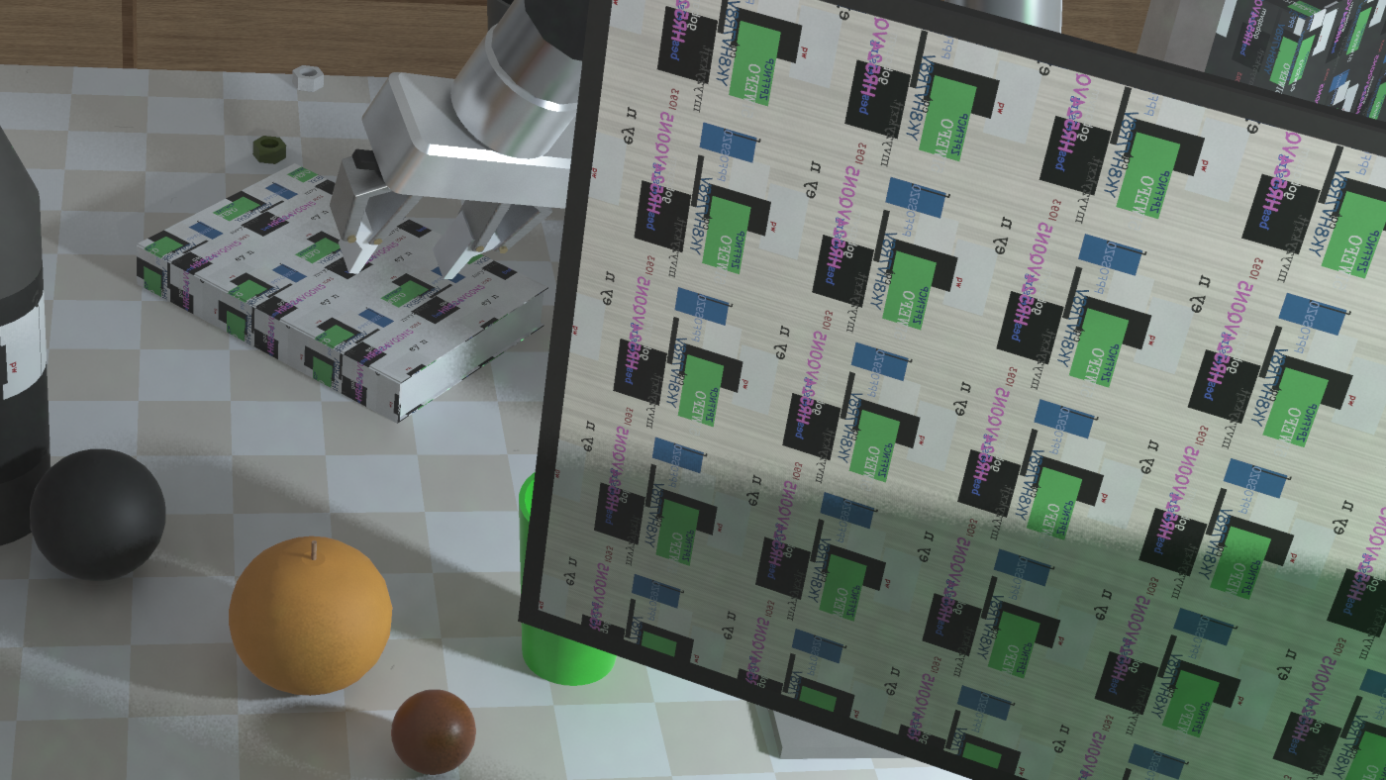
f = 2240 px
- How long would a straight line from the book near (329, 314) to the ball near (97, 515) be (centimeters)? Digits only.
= 25.1
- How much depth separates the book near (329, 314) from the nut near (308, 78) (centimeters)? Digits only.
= 26.8
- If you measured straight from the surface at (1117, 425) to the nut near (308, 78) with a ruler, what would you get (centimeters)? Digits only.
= 89.0
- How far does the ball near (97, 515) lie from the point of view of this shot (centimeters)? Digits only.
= 109.7
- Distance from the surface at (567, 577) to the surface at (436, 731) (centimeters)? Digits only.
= 12.1
